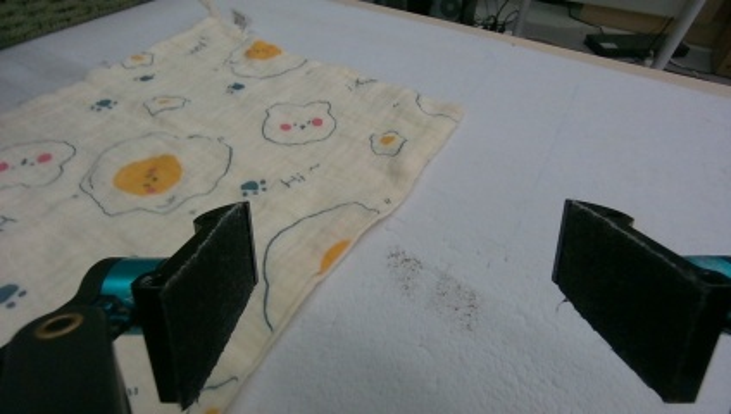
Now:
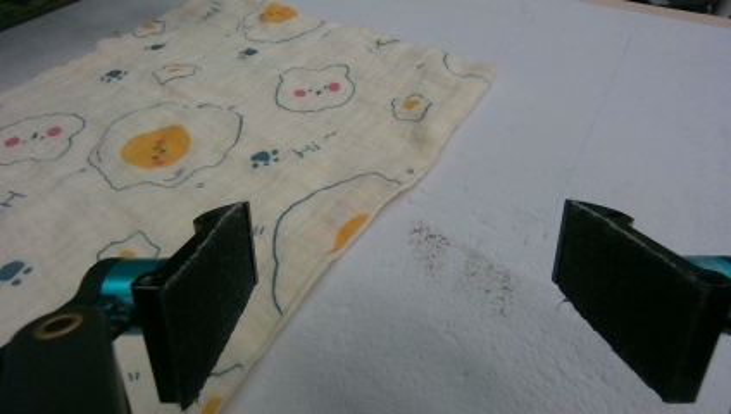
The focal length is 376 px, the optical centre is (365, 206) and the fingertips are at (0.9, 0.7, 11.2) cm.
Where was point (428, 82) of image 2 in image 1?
[402, 120]
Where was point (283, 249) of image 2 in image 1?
[273, 271]
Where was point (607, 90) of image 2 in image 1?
[559, 131]
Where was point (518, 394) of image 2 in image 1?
[482, 398]
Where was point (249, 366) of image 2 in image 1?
[243, 379]
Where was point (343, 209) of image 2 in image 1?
[328, 235]
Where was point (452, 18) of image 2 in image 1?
[424, 61]
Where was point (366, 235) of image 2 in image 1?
[348, 259]
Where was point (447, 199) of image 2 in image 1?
[420, 226]
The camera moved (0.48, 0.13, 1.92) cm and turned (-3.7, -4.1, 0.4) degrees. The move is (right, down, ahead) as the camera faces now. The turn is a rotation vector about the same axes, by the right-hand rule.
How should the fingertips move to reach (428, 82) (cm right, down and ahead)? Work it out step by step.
Match in image 1: (402, 120)
Lens distortion: small
Without the rotation = (402, 120) rotated by (3.7, 4.1, -0.4) degrees = (430, 93)
Shift in y = 93 - 82 = 11 px
Pixels from centre = 93 - 206 = -113 px
Depth = (focal length · move down - pixels from centre · move ahead) / shift = (376 · 0.13 - (-113) · 1.92) / 11 = (48.88 - (-216.96)) / 11 = 265.84 / 11 = 24.2 cm
Right of the camera = (x - centre x) · depth / focal length = (428 - 365) · 24.2 / 376 = 4.1 cm
Down from the camera = (y - centre y) · depth / focal length = (82 - 206) · 24.2 / 376 = -8.0 cm
From the fingertips = (right, down, depth) - fingertips = (4.1, -8.0, 24.2) - (0.9, 0.7, 11.2) = (3.2, -8.7, 13.0) cm
Would the fingertips close on that exact spot? no
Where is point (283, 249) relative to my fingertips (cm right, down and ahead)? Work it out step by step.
Match in image 1: (273, 271)
Lens distortion: small
Without the rotation = (273, 271) rotated by (3.7, 4.1, -0.4) degrees = (302, 246)
Shift in x = 302 - 283 = 19 px
Pixels from centre = 302 - 365 = -63 px
Depth = (focal length · move right - pixels from centre · move ahead) / shift = (376 · 0.48 - (-63) · 1.92) / 19 = (180.48 - (-120.96)) / 19 = 301.44 / 19 = 15.9 cm
Right of the camera = (x - centre x) · depth / focal length = (283 - 365) · 15.9 / 376 = -3.5 cm
Down from the camera = (y - centre y) · depth / focal length = (249 - 206) · 15.9 / 376 = 1.8 cm
From the fingertips = (right, down, depth) - fingertips = (-3.5, 1.8, 15.9) - (0.9, 0.7, 11.2) = (-4.4, 1.1, 4.7) cm
Would the fingertips close on that exact spot? no
